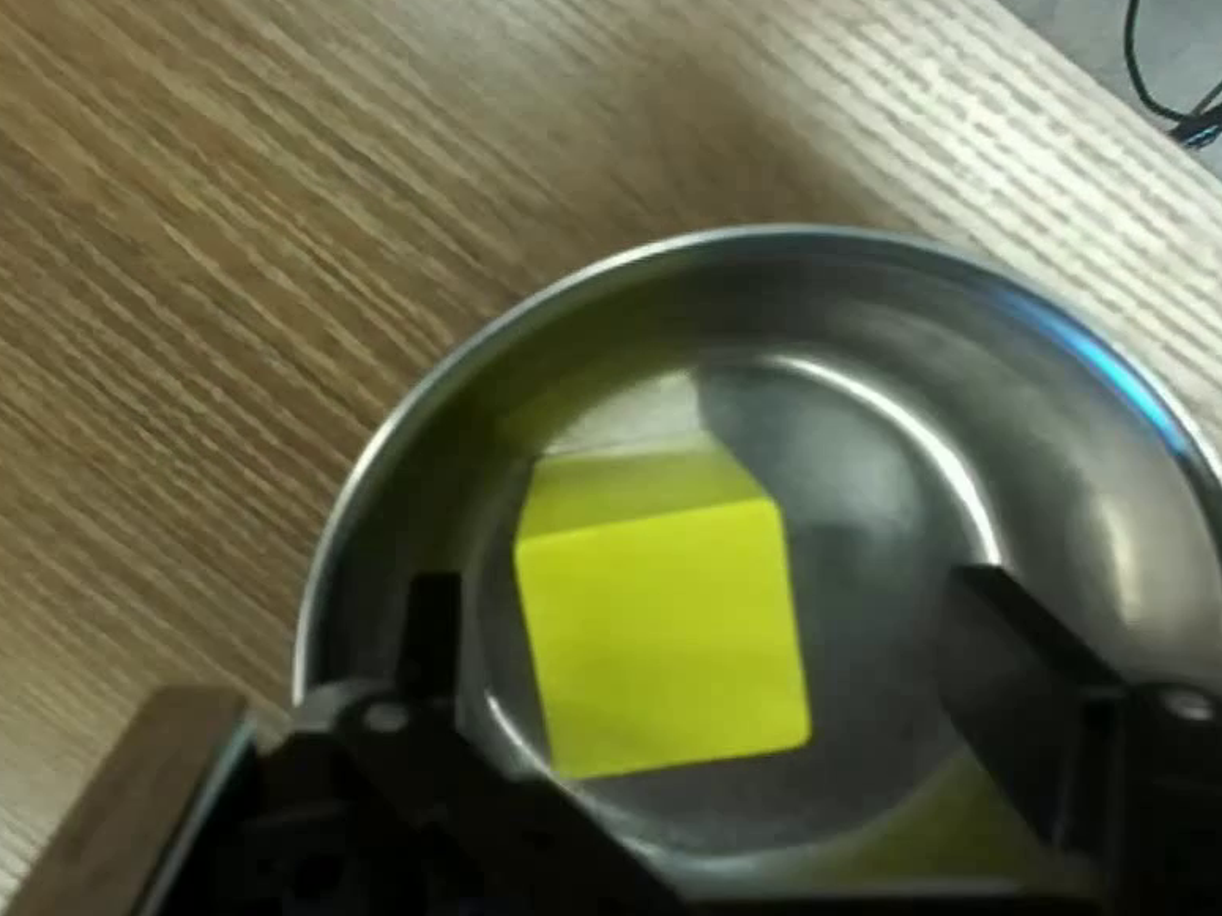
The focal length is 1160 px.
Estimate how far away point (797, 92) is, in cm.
18.3
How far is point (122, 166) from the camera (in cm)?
19.1
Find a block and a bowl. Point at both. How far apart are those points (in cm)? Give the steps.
Block: pixel (669, 644), depth ~ 14.7 cm
Bowl: pixel (1213, 483), depth ~ 15.4 cm
Gap in the image plane ~ 7.6 cm
Depth gap = 15.4 - 14.7 = 0.7 cm
Distance = sqrt(gap in the image plane**2 + depth gap**2) = sqrt(7.6**2 + 0.7**2) = 7.6 cm
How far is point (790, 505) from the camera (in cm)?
19.3
